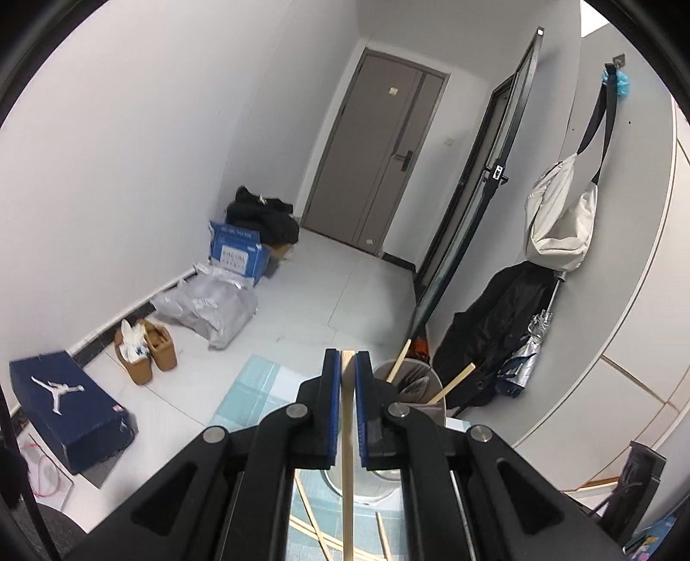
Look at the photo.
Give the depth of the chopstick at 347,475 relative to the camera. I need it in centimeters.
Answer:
About 11.3 cm.
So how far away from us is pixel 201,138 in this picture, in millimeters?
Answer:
About 803 mm.
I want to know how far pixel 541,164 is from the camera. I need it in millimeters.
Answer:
About 679 mm.
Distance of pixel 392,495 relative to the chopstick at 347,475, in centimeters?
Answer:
About 25.8 cm.
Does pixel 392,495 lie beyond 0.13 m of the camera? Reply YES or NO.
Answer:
YES.
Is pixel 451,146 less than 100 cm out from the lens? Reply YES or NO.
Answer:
NO.
